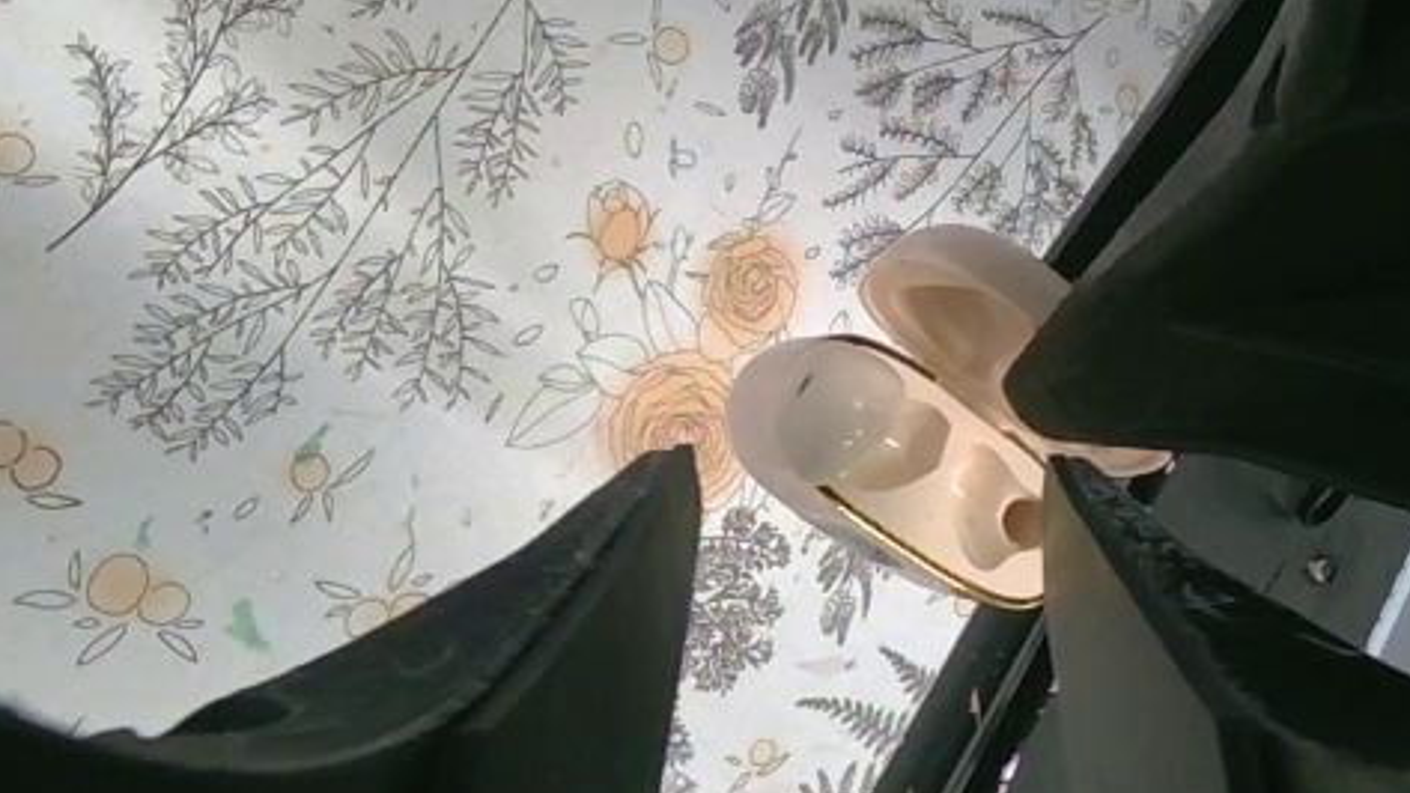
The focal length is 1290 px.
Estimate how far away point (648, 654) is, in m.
0.108
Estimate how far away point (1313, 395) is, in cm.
14.6
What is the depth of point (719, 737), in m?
0.339
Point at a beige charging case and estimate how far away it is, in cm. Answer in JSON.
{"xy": [880, 439], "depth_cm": 16.9}
